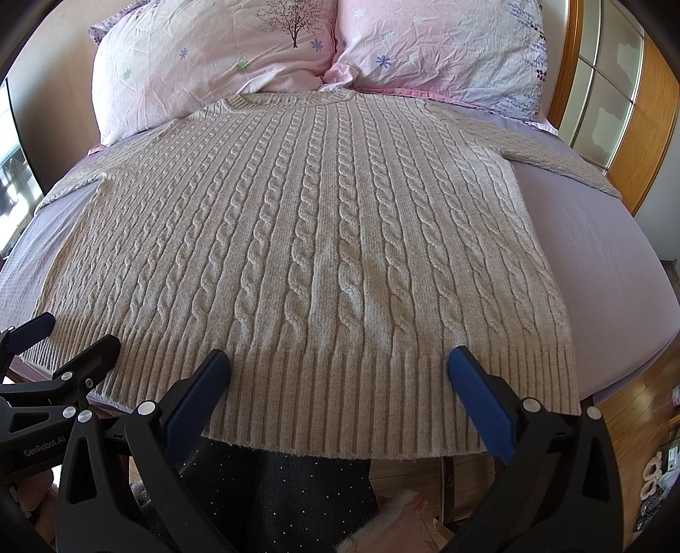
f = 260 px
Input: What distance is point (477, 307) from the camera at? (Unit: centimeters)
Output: around 12.1cm
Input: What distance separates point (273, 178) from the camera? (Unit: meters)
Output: around 0.194m
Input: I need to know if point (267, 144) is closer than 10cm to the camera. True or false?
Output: false
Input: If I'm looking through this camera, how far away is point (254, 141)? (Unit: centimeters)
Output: around 24.5cm
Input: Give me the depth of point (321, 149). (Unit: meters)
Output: around 0.225m
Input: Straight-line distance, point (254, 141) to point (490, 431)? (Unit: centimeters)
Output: around 30.1cm
